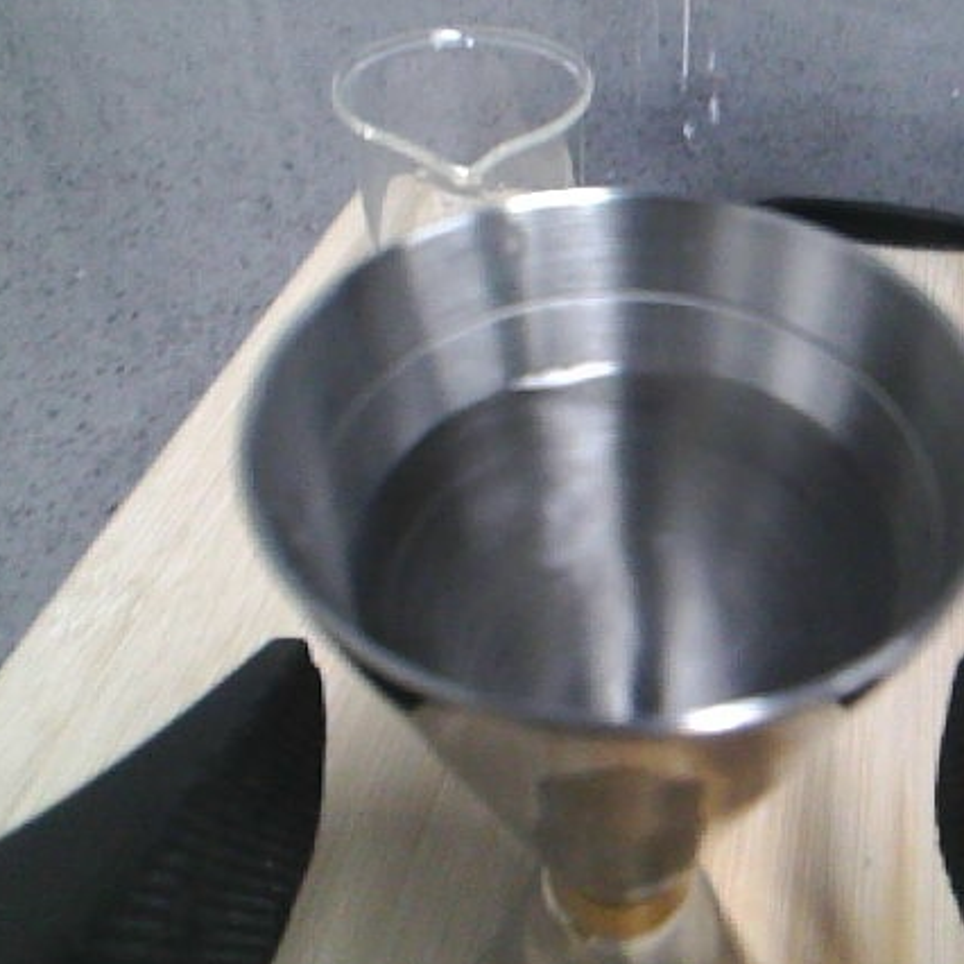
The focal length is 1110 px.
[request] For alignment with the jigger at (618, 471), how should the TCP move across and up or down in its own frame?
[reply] Shift 2 millimeters to the left and 25 millimeters up.
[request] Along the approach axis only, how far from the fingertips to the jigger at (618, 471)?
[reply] About 8 millimeters along the axis.
